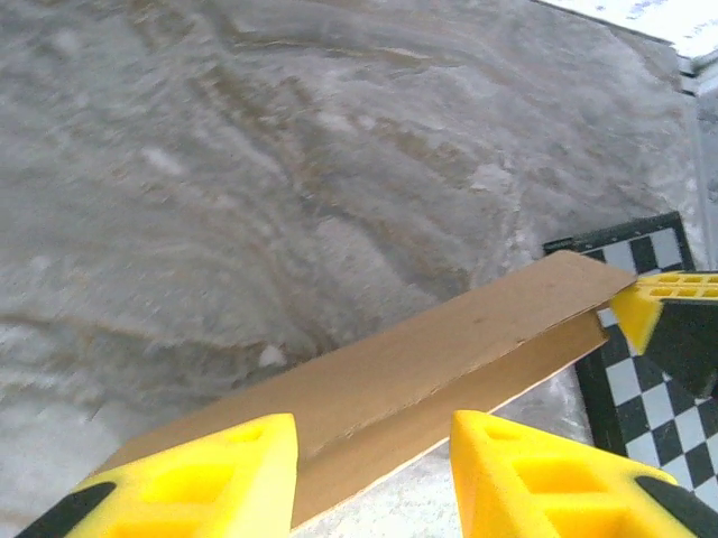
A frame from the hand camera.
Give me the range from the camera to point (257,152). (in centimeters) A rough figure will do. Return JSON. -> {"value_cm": 38}
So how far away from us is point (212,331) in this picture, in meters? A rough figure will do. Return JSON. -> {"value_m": 0.35}
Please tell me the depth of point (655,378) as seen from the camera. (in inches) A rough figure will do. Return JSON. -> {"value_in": 18}
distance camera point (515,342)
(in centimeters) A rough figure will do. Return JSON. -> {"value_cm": 22}
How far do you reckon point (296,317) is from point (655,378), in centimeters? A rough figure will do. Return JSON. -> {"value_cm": 39}
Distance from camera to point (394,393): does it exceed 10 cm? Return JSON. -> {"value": true}
